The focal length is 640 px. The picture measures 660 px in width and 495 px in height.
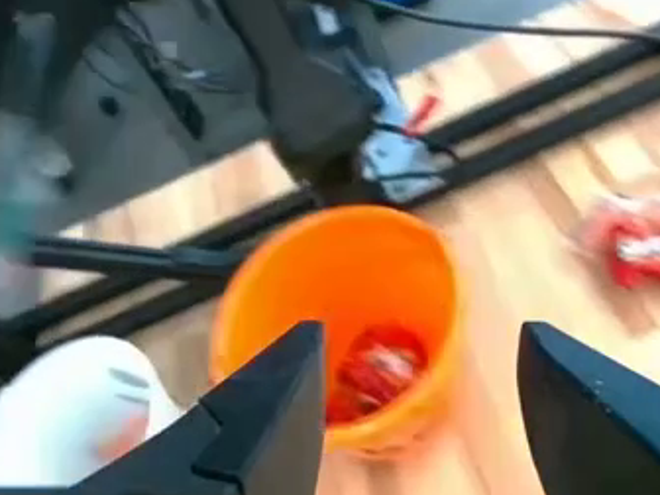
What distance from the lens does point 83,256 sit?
55.2 centimetres

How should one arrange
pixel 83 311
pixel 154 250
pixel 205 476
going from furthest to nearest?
1. pixel 83 311
2. pixel 154 250
3. pixel 205 476

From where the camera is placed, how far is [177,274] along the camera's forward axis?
588 millimetres

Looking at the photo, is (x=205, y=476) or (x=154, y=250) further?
(x=154, y=250)

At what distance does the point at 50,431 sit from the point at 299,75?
1.099ft

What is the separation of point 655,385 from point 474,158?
0.54m

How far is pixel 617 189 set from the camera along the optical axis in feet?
1.75

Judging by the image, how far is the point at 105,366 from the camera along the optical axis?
512 mm

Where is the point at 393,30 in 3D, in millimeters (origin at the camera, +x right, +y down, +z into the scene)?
(222, -743, 2182)

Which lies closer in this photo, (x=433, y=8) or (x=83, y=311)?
(x=83, y=311)

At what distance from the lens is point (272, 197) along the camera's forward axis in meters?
0.68

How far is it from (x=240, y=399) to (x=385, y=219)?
1.182 ft

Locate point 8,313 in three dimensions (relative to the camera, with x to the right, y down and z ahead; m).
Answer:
(-0.304, 0.063, 0.630)

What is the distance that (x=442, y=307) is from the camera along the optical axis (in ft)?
1.46

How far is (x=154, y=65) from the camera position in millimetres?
1656

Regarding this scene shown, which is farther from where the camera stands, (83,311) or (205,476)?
(83,311)

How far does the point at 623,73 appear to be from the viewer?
0.60m

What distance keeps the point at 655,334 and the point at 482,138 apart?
0.832 ft

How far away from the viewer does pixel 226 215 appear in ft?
2.26

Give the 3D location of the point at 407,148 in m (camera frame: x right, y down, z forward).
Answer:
(0.076, -0.096, 0.615)

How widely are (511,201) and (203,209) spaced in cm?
33.1

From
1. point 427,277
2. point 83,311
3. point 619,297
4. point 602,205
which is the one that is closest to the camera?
point 427,277

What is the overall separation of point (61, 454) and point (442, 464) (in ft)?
0.98
